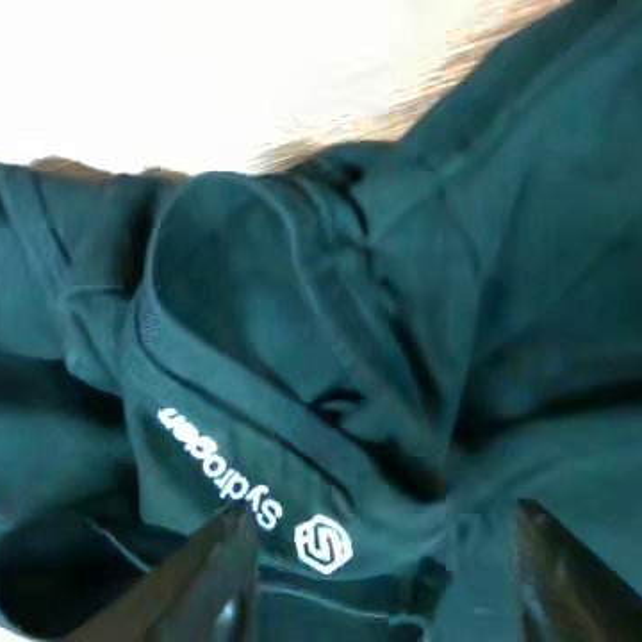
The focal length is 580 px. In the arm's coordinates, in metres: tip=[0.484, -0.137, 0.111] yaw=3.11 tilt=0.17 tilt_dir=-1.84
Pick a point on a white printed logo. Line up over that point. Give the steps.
White printed logo: at (323, 541)
Spot straight below the gripper: (375, 356)
Error right in the picture ≈ -0.016 m
Error up in the picture ≈ -0.054 m
Picture right, in the arm's axes = (cos(yaw), sin(yaw)) = (cos(3.11), sin(3.11)) = (-1.000, 0.032)
Picture up, in the arm's axes = (-sin(yaw), cos(yaw)) = (-0.032, -1.000)
Move = error right × picture right + error up × picture up = -0.016 × (-1.000, 0.032) + (-0.054) × (-0.032, -1.000) = (0.018, 0.053) m
New position = tip + move = (0.484, -0.137) + (0.018, 0.053) = (0.502, -0.084) m
Length of the move = √(0.018² + 0.053²) = 0.056 m
Lined up before moving (within 0.02 m)? 0.056 ≥ 0.02, so no
